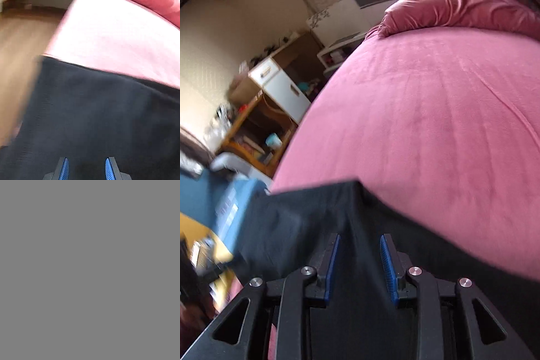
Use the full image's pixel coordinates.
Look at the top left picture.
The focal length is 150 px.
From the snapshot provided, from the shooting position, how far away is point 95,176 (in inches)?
5.07

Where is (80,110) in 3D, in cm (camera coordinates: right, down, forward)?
(-1.1, 2.4, 16.7)

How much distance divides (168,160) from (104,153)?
0.09 m

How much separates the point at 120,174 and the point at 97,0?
0.65 metres

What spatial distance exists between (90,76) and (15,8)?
1.68m

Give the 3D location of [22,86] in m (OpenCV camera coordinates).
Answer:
(-0.349, -0.030, 0.730)

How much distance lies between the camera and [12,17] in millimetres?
1189

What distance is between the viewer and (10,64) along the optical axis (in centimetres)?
80.3

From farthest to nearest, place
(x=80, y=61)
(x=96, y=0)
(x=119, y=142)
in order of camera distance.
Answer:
(x=96, y=0) > (x=80, y=61) > (x=119, y=142)

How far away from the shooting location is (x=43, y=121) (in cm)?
15.4

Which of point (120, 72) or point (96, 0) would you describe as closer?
point (120, 72)

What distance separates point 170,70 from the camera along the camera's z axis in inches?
12.69

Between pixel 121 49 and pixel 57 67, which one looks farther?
pixel 121 49

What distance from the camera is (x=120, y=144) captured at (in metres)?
0.15

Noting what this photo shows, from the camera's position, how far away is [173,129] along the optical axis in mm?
186

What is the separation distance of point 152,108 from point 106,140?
0.280 ft

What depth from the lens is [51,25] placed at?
121.9cm
